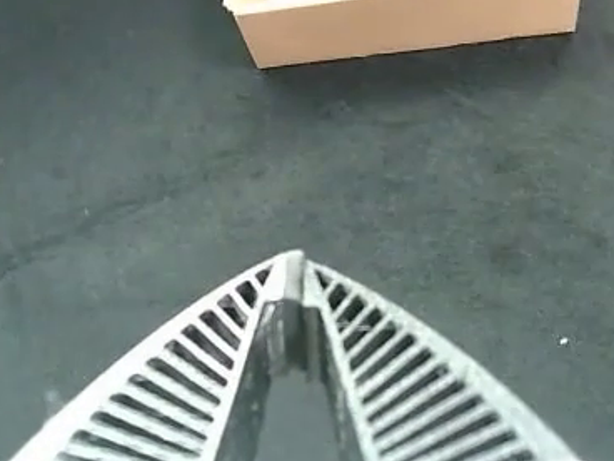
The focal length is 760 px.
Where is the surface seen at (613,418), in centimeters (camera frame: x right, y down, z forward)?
(10.8, 6.6, 26.8)

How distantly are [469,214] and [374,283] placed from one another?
1.99 inches

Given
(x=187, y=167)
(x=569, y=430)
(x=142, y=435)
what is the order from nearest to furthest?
(x=142, y=435) < (x=569, y=430) < (x=187, y=167)

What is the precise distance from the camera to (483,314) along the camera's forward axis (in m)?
0.294

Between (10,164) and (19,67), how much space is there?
64 millimetres

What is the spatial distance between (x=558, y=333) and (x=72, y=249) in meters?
0.205

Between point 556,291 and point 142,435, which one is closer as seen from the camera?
point 142,435

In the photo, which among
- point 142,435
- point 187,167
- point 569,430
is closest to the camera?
point 142,435

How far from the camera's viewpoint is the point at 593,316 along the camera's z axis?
0.287 m

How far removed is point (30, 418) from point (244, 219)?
111 mm

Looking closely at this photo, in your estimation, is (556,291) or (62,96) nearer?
(556,291)

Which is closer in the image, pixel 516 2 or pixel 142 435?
pixel 142 435

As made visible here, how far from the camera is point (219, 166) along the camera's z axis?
0.349m

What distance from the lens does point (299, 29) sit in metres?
0.350

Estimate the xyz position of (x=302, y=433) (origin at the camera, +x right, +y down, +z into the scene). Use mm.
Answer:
(-1, 73, 282)

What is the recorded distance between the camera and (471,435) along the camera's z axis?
9.0cm

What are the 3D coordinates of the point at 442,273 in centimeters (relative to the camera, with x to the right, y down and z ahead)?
(5.5, 1.7, 30.5)

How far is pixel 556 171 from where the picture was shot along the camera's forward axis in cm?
32.1

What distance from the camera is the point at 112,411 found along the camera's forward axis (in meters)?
0.095

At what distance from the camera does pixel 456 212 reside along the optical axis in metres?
0.318

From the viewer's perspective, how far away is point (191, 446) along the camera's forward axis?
0.302ft

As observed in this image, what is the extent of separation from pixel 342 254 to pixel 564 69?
0.462ft
